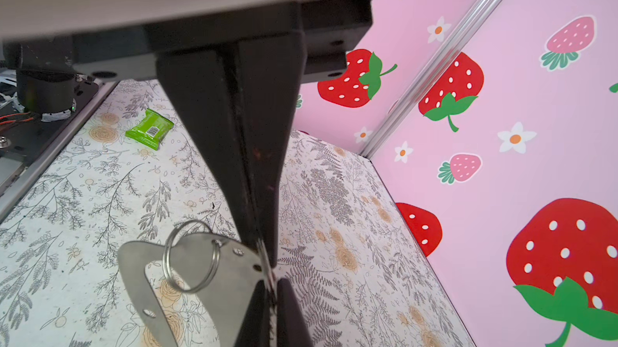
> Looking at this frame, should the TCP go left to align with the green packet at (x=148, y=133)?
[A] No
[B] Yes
[B] Yes
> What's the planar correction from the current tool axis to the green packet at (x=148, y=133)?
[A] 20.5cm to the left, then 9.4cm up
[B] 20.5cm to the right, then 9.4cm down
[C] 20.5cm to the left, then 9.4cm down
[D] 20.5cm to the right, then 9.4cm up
[C] 20.5cm to the left, then 9.4cm down
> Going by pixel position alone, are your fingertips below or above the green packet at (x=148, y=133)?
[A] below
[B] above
[A] below
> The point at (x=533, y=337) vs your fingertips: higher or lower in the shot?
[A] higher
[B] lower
[B] lower
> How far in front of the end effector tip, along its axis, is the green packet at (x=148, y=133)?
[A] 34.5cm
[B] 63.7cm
[A] 34.5cm
